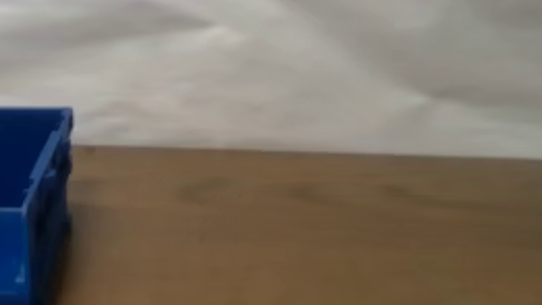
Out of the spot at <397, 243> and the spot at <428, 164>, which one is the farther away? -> spot at <428, 164>
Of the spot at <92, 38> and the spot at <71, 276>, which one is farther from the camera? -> spot at <92, 38>
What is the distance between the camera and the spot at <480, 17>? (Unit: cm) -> 57.5
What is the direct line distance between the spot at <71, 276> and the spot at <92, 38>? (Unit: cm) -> 22.6
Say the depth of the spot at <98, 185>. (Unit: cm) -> 52.3
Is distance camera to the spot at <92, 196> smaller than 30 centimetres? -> no
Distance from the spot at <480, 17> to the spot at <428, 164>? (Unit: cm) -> 12.0
